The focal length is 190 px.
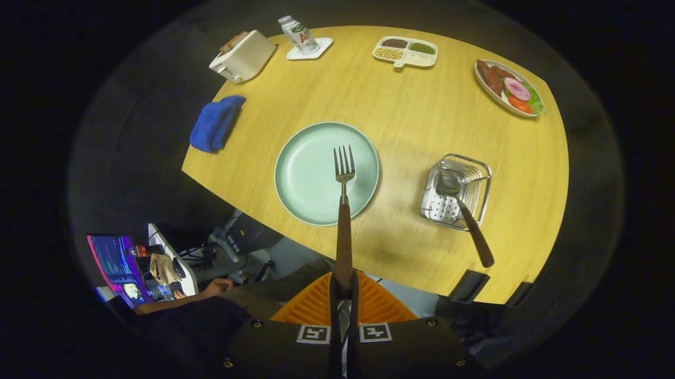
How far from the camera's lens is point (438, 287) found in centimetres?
26.7

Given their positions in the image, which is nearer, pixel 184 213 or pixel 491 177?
pixel 491 177

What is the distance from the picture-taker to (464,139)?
28.7 centimetres

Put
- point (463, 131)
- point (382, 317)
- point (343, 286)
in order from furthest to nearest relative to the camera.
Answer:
point (463, 131), point (343, 286), point (382, 317)

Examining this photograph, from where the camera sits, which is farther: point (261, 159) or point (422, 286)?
point (261, 159)

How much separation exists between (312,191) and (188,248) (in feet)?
5.037

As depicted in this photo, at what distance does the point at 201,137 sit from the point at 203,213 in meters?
0.919

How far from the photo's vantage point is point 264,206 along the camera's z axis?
39.9 cm

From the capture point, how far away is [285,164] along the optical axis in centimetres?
37.4

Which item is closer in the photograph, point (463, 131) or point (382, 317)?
point (382, 317)

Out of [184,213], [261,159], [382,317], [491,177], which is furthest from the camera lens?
[184,213]

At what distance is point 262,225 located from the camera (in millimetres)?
872

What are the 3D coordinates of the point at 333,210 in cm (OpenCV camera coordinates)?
(-0.7, 4.4, 34.2)

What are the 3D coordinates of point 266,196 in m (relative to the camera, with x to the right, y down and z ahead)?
(-0.159, 0.018, 0.401)

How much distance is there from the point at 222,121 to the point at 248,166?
0.191 meters

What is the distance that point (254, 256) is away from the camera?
130.6 centimetres

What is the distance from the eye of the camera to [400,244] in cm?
30.3

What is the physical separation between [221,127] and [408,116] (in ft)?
1.579

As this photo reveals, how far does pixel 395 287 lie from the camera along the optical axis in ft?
3.150

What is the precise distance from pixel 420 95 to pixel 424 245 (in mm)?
341

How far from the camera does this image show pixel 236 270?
3.936 ft

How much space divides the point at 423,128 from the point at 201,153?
674 mm

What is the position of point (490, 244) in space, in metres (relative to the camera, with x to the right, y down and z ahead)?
(0.279, 0.108, 0.248)
